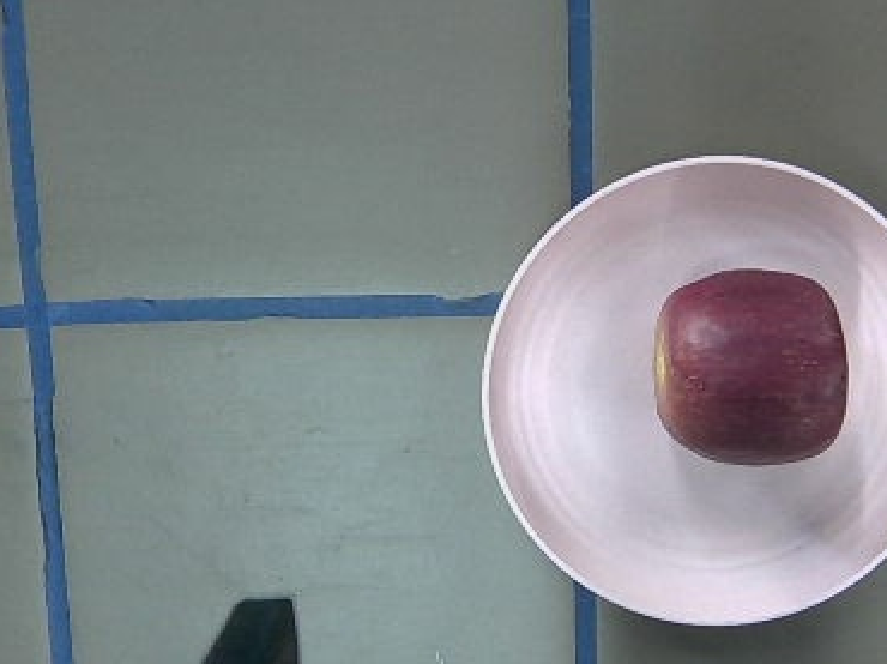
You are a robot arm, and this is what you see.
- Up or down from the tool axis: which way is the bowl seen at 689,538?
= down
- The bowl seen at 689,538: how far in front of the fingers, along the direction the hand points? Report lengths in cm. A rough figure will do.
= 32
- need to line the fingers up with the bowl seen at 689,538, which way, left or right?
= right
